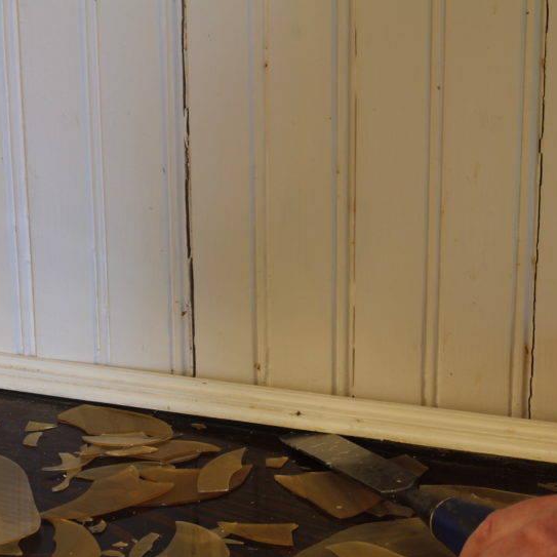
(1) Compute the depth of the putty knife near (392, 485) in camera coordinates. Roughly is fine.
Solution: 52 cm
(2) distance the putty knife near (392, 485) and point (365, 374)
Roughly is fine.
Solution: 10 cm
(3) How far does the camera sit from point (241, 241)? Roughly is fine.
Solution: 62 cm
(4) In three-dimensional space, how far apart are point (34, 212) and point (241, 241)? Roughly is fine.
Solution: 12 cm
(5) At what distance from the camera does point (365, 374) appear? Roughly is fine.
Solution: 62 cm
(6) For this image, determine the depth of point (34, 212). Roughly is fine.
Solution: 66 cm
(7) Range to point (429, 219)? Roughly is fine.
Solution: 59 cm
